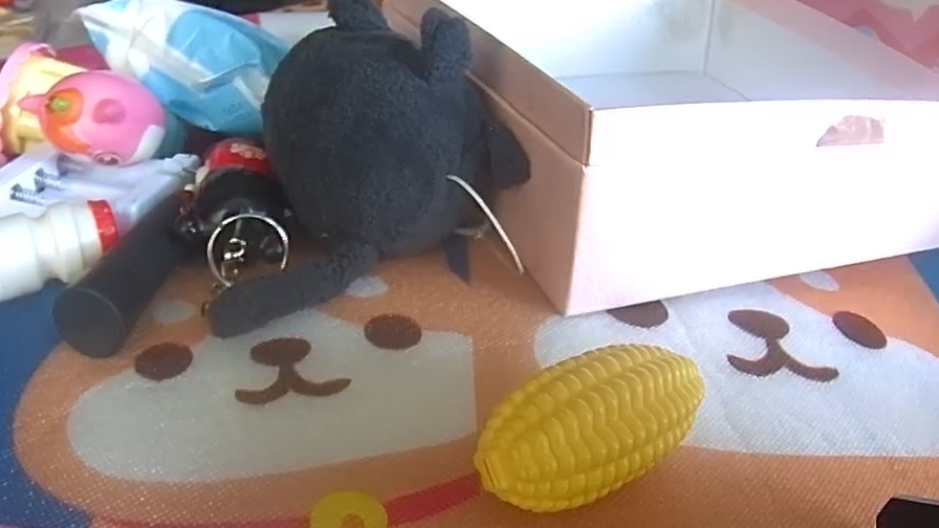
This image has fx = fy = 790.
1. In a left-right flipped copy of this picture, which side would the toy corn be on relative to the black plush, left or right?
left
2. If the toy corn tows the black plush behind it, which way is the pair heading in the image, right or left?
right
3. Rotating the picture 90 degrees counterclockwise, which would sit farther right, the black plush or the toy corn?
the toy corn
